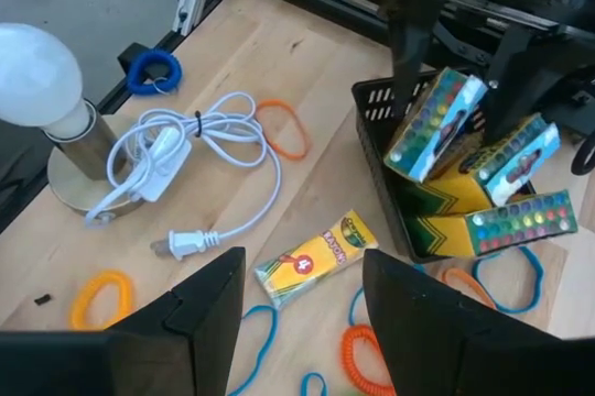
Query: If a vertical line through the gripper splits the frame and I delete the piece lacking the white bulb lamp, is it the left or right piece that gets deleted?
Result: right
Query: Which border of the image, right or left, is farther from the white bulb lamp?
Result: right
